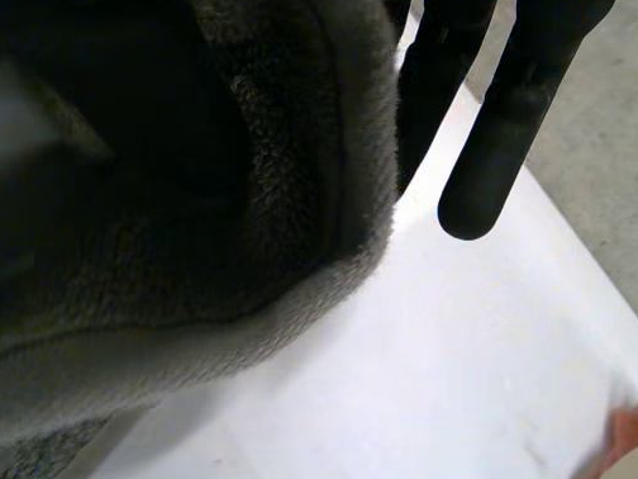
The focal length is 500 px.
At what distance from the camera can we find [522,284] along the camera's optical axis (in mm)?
388

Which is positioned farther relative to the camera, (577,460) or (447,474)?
(577,460)

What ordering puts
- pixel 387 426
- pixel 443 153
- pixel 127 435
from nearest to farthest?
pixel 127 435 < pixel 387 426 < pixel 443 153

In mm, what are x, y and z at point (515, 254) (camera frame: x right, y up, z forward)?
(162, -12, 413)

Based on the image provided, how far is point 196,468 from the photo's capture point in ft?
0.504

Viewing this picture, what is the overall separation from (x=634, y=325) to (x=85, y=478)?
59.1cm

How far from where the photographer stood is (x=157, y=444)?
0.150m

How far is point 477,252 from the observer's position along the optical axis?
36.2 centimetres

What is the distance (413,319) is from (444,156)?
0.204 m

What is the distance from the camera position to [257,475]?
0.166 metres

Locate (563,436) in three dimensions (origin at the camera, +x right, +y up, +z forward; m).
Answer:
(0.148, -0.119, 0.306)

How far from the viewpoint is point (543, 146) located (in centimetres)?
59.4

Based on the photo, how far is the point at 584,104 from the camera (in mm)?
558

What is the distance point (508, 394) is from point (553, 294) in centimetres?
16.8

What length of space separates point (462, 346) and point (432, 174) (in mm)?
148

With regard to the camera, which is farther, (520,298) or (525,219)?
(525,219)

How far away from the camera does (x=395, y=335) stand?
0.249 m

